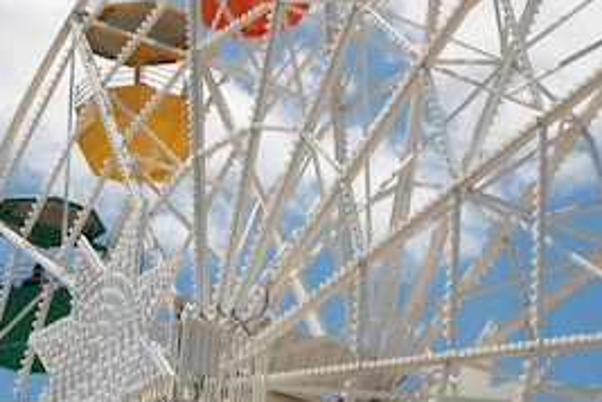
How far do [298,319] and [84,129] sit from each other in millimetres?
6444

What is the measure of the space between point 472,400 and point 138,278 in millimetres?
3704

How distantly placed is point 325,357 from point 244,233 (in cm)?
173

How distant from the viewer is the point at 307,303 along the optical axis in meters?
21.1

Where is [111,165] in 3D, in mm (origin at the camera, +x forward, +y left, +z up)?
(25892, 2084, 388)

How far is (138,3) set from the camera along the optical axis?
26.4 m

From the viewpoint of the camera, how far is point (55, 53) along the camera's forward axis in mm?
26337

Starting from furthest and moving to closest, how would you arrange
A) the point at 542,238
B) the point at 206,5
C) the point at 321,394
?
the point at 206,5, the point at 321,394, the point at 542,238

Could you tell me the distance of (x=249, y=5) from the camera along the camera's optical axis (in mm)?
26365

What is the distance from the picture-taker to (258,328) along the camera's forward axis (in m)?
21.5

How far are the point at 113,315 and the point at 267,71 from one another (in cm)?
282

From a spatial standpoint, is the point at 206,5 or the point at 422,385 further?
the point at 206,5

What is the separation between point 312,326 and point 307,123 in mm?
1942

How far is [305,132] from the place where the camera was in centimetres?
2224

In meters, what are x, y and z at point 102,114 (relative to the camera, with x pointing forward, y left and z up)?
(24.77, 2.09, 0.92)

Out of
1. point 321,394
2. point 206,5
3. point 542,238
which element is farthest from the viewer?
point 206,5

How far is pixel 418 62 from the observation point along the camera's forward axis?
67.7 feet

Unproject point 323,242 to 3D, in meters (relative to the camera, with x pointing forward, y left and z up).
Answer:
(22.11, -0.21, -0.39)

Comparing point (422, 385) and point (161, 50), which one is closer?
point (422, 385)

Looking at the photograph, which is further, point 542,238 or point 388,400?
point 388,400

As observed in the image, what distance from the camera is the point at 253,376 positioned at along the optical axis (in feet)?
69.0

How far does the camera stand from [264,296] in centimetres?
2173

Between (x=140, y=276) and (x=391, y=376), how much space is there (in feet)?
8.21
